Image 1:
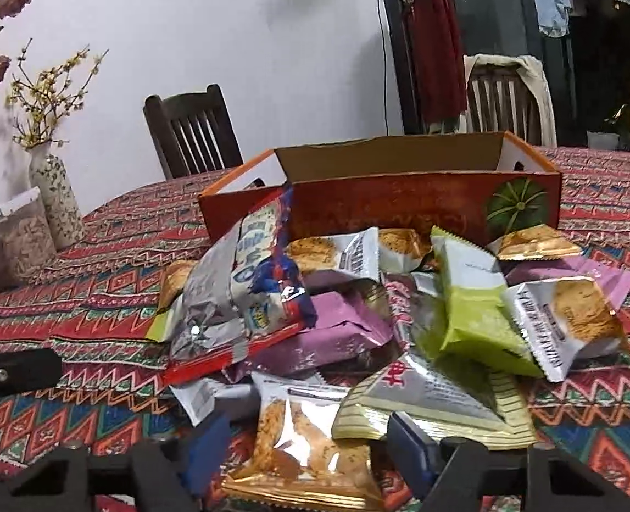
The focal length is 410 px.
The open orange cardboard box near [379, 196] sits 34 cm from the camera.
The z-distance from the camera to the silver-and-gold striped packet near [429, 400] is 17 cm.
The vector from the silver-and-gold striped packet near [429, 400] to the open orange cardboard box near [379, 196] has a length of 21 cm.
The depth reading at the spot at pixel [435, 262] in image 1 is 32 cm.
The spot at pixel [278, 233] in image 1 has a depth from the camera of 27 cm.
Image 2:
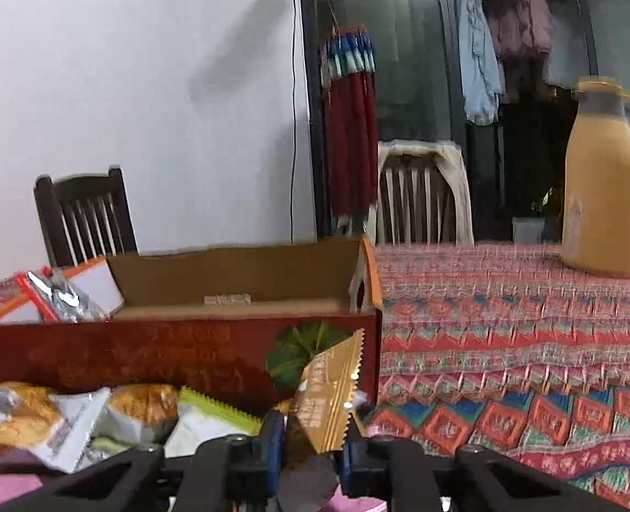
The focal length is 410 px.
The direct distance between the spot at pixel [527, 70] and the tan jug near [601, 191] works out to 294 cm.
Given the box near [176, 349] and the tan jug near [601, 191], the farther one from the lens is the tan jug.
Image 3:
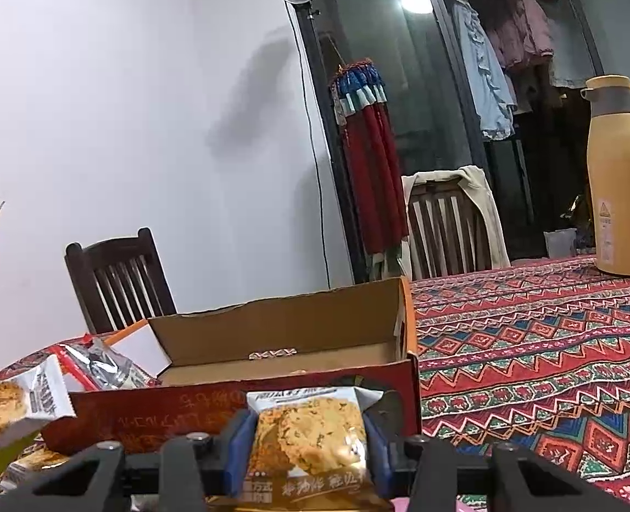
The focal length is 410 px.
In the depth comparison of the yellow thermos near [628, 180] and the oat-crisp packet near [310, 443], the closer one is the oat-crisp packet.
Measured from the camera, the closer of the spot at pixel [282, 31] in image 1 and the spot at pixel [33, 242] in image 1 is the spot at pixel [33, 242] in image 1.
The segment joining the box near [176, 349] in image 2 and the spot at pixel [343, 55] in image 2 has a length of 152 cm.
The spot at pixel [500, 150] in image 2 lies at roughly 327 cm from the camera.
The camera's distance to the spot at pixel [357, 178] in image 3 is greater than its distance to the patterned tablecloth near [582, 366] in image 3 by 133 cm.
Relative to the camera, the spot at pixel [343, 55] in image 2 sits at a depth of 148 cm.
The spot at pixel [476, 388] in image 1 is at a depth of 18 cm.
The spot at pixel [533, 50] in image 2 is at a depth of 229 cm.
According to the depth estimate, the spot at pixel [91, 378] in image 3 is 28 cm from the camera.
